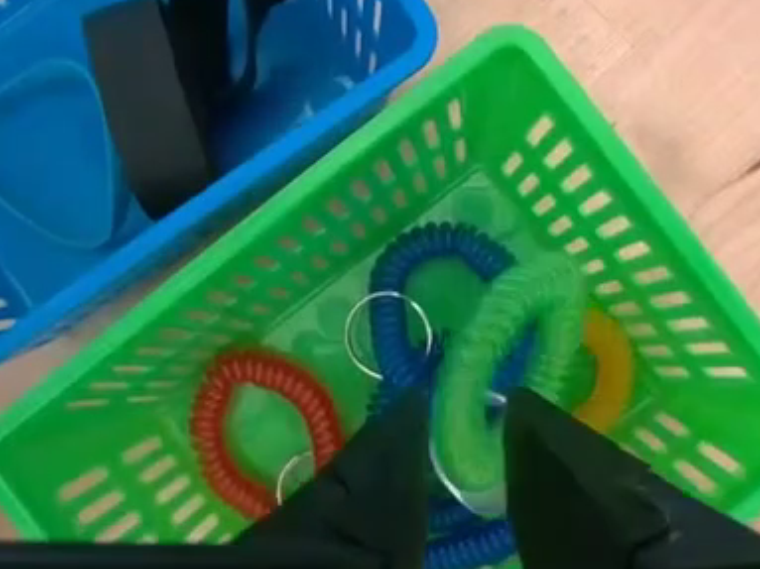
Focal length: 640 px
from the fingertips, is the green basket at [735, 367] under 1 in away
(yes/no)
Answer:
No
